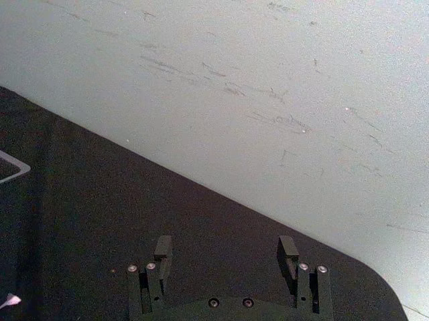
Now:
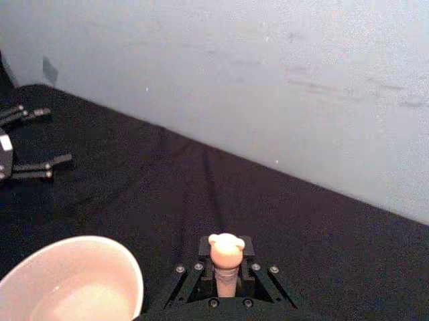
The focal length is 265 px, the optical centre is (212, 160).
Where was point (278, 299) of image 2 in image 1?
on the gripper
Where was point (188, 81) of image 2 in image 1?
[45, 42]
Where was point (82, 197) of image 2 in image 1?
out of view
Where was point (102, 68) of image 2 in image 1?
out of view
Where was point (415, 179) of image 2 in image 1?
[236, 161]
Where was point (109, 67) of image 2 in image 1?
out of view
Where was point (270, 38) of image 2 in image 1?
[128, 12]
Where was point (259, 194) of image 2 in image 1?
[97, 161]
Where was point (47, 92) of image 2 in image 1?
out of view
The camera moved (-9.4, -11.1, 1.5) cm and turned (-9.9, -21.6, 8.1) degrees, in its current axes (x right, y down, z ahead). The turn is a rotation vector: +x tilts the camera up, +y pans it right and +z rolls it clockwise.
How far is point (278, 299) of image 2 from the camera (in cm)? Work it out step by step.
In image 1: it moves with the camera, so can't triangulate
Estimated depth ≈ 11.4 cm
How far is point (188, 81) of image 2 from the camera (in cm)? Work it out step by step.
In image 1: (45, 42)
Lens distortion: small
With the camera's turn undone = (45, 42) rotated by (9.9, 21.6, -8.1) degrees = (139, 23)
Parallax in y = 23 - 81 = -58 px
Pixels from centre = 23 - 160 = -137 px
Depth = (focal length × move down - pixels from centre × move ahead) / parallax = (265 × (-11.1) - (-137) × 1.5) / (-58) = (-2941.5 - (-205.5)) / (-58) = -2736 / (-58) = 47.2 cm
